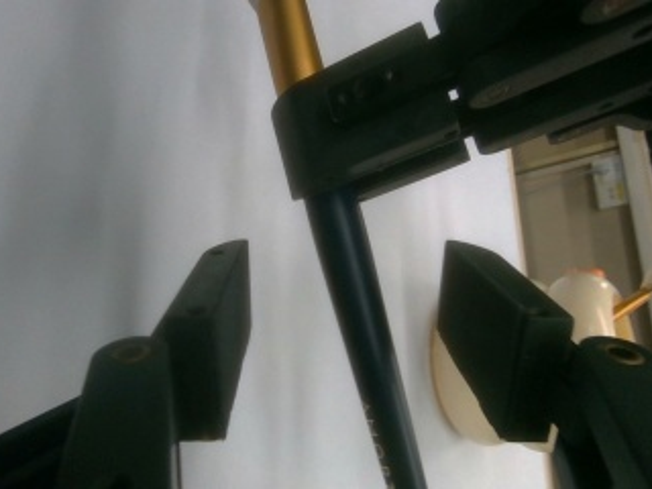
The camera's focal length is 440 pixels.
Operator: Say whether the holder at (577, 296) sits closer to the lens than the dark handle at (363, 306) does. Reply YES or NO.
Robot: NO
Operator: I'd like the distance from the camera to the surface at (206, 184). Roughly is fine.
Robot: 165 mm
Operator: Which of these two is further from the camera: the surface at (620, 90), the surface at (551, 159)?
Robot: the surface at (551, 159)
Operator: How far back is the surface at (178, 184) relative to the surface at (21, 129), as seen by the camera? Roughly is fine.
Robot: 38 mm
Operator: Between the surface at (37, 288) and the surface at (306, 86), which is further from where the shot was taken?
Robot: the surface at (37, 288)
